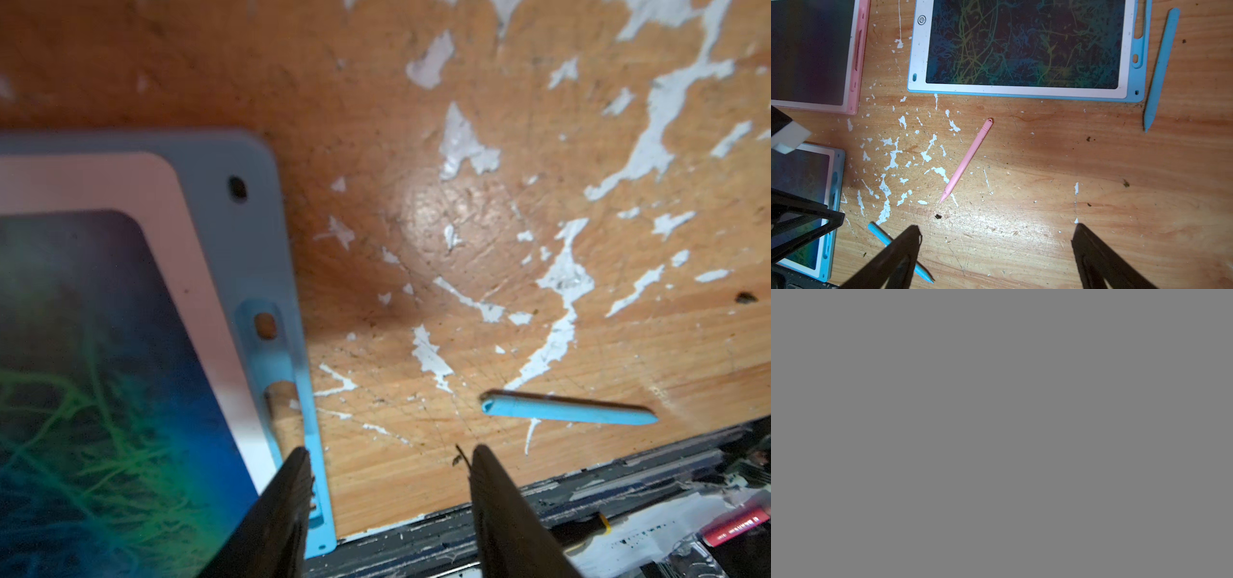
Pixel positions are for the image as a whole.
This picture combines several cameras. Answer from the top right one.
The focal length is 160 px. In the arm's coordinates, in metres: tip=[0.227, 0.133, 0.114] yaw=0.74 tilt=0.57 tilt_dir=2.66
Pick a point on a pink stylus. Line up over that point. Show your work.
Pink stylus: at (966, 161)
Where the gripper would land: (1017, 193)
Error right in the image ≈ -0.065 m
Error up in the image ≈ 0.035 m
Image right, in the arm's axes = (cos(yaw), sin(yaw)) = (cos(0.74), sin(0.74)) = (0.738, 0.674)
Image up, in the arm's axes = (-sin(yaw), cos(yaw)) = (-0.674, 0.738)
Move = error right * image right + error up * image up = -0.065 * (0.738, 0.674) + 0.035 * (-0.674, 0.738) = (-0.072, -0.018) m
Goal = tip + move = (0.227, 0.133) + (-0.072, -0.018) = (0.155, 0.115) m
Length of the move = sqrt((-0.072)^2 + (-0.018)^2) = 0.074 m
Lined up before the move (within 0.02 m)? 0.074 >= 0.02, so no
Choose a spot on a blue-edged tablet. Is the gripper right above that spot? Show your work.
Blue-edged tablet: at (1020, 45)
Where the gripper would land: (1017, 193)
Error right in the image ≈ 0.006 m
Error up in the image ≈ 0.165 m
Image right, in the arm's axes = (cos(yaw), sin(yaw)) = (cos(0.74), sin(0.74)) = (0.738, 0.674)
Image up, in the arm's axes = (-sin(yaw), cos(yaw)) = (-0.674, 0.738)
Move = error right * image right + error up * image up = 0.006 * (0.738, 0.674) + 0.165 * (-0.674, 0.738) = (-0.107, 0.126) m
Goal = tip + move = (0.227, 0.133) + (-0.107, 0.126) = (0.120, 0.259) m
Length of the move = sqrt((-0.107)^2 + 0.126^2) = 0.165 m
Lined up (within 0.02 m)? 0.165 >= 0.02, so no
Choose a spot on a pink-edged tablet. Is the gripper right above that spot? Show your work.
Pink-edged tablet: at (808, 49)
Where the gripper would land: (1017, 193)
Error right in the image ≈ -0.350 m
Error up in the image ≈ 0.205 m
Image right, in the arm's axes = (cos(yaw), sin(yaw)) = (cos(0.74), sin(0.74)) = (0.738, 0.674)
Image up, in the arm's axes = (-sin(yaw), cos(yaw)) = (-0.674, 0.738)
Move = error right * image right + error up * image up = -0.350 * (0.738, 0.674) + 0.205 * (-0.674, 0.738) = (-0.396, -0.085) m
Goal = tip + move = (0.227, 0.133) + (-0.396, -0.085) = (-0.169, 0.048) m
Length of the move = sqrt((-0.396)^2 + (-0.085)^2) = 0.405 m
Lined up (within 0.02 m)? 0.405 >= 0.02, so no
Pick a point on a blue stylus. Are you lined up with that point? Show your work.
Blue stylus: at (878, 231)
Where the gripper would land: (1017, 193)
Error right in the image ≈ -0.198 m
Error up in the image ≈ -0.059 m
Image right, in the arm's axes = (cos(yaw), sin(yaw)) = (cos(0.74), sin(0.74)) = (0.738, 0.674)
Image up, in the arm's axes = (-sin(yaw), cos(yaw)) = (-0.674, 0.738)
Move = error right * image right + error up * image up = -0.198 * (0.738, 0.674) + (-0.059) * (-0.674, 0.738) = (-0.106, -0.177) m
Goal = tip + move = (0.227, 0.133) + (-0.106, -0.177) = (0.121, -0.044) m
Length of the move = sqrt((-0.106)^2 + (-0.177)^2) = 0.206 m
Lined up (within 0.02 m)? 0.206 >= 0.02, so no
